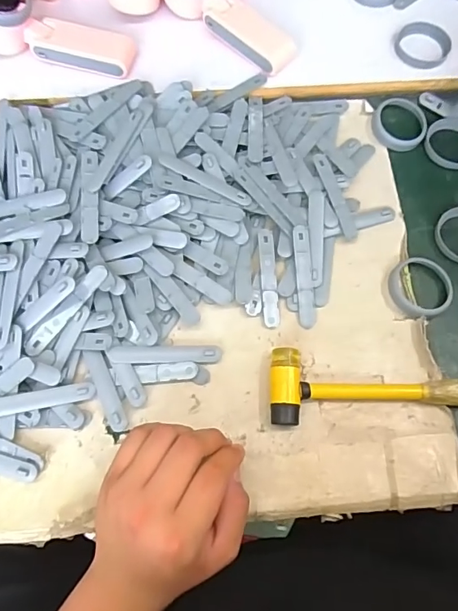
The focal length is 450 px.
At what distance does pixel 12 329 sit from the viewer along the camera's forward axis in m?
0.372

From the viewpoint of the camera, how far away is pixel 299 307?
1.336 ft

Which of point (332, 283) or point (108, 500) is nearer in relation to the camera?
point (108, 500)

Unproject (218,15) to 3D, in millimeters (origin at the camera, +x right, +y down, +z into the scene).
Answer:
(-11, -307, 475)

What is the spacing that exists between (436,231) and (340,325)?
14.1cm

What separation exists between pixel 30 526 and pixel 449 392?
352 millimetres

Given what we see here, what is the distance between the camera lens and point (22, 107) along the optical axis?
0.438 metres

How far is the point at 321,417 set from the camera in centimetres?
37.9

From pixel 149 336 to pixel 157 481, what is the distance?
0.126 meters

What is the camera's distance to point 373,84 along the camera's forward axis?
487mm

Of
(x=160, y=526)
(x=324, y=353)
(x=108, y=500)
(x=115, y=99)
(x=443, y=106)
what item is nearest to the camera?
(x=160, y=526)

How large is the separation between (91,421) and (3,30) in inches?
15.55

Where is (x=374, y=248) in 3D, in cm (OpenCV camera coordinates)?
(14.1, -5.5, 43.3)

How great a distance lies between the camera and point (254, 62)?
47.0 centimetres

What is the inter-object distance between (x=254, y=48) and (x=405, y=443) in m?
0.413

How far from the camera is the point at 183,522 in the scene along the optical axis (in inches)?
11.11

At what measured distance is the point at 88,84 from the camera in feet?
1.555

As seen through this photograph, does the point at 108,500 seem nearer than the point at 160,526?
No

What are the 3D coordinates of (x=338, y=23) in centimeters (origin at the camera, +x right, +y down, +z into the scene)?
(12.3, -31.8, 50.6)

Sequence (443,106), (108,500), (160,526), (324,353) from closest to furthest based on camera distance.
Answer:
(160,526), (108,500), (324,353), (443,106)

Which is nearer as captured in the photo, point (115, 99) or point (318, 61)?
point (115, 99)

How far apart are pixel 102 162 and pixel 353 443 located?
33.6 cm

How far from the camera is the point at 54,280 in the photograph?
389mm
